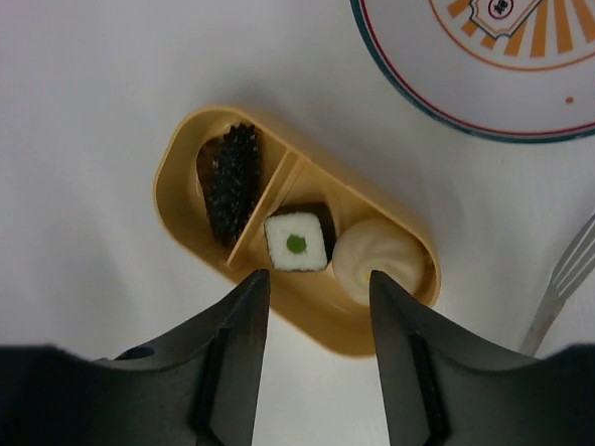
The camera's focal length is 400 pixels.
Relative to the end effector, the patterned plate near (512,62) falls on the right.
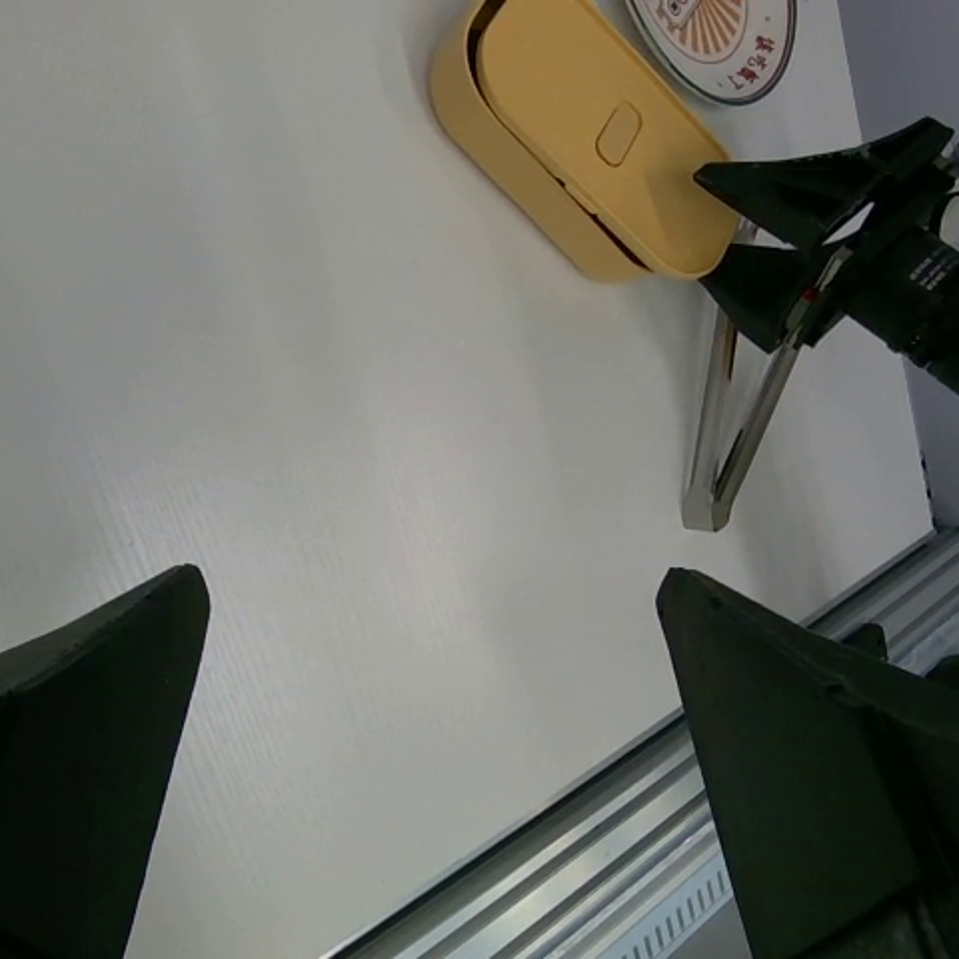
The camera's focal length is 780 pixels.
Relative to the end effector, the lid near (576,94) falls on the right.
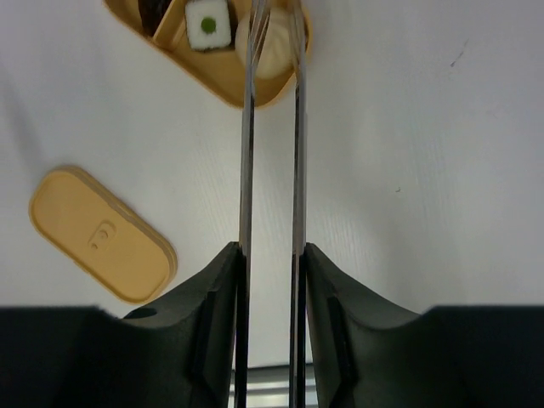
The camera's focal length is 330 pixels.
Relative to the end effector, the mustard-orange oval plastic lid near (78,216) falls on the left.
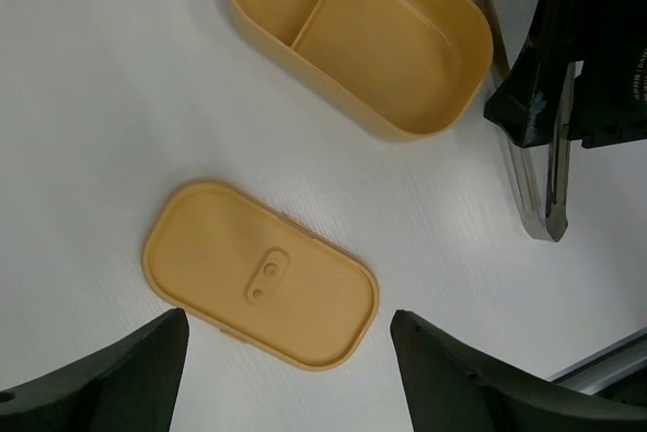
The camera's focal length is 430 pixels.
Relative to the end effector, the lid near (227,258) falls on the left.
